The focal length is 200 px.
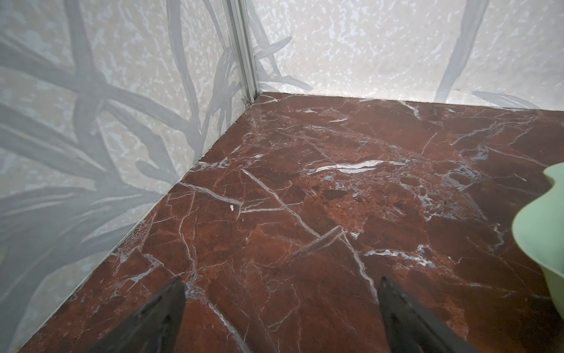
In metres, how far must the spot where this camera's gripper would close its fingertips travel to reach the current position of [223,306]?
0.100

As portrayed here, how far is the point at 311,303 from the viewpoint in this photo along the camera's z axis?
0.160 meters

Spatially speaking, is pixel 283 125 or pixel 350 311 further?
pixel 283 125

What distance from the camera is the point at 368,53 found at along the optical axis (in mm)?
365

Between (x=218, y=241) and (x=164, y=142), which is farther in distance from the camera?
(x=164, y=142)

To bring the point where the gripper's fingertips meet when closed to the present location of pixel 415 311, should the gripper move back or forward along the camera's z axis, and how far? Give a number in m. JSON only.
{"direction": "back", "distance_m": 0.024}

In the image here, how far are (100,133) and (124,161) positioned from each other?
4.2cm

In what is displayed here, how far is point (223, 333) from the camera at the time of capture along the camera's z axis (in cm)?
15.3

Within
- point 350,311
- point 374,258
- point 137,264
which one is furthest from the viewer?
point 137,264

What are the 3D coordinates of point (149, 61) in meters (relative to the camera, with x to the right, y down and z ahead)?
(-0.184, -0.150, 0.277)

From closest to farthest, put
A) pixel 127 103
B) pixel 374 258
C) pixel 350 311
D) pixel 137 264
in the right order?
pixel 350 311 < pixel 374 258 < pixel 137 264 < pixel 127 103

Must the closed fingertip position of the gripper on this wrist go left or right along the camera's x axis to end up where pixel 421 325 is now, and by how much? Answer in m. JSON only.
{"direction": "right", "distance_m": 0.047}

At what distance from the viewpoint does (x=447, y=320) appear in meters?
0.142

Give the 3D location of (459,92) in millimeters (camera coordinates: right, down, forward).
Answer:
(317, -137, 350)

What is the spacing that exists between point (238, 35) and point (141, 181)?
315mm

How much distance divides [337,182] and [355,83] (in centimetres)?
25.9

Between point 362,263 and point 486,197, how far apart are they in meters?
0.153

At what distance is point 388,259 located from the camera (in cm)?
17.5

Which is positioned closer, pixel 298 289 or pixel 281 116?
pixel 298 289

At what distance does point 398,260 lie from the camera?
174mm

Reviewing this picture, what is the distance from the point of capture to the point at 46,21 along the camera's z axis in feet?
0.612

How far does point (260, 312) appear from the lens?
0.159 meters

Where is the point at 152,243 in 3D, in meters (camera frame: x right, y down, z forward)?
(-0.140, 0.069, 0.214)

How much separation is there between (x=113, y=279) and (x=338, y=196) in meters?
0.242

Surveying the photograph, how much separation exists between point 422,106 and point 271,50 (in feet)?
1.011

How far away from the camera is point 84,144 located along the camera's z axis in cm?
22.8

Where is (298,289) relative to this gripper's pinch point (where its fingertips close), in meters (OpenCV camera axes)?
(0.016, 0.039, 0.073)
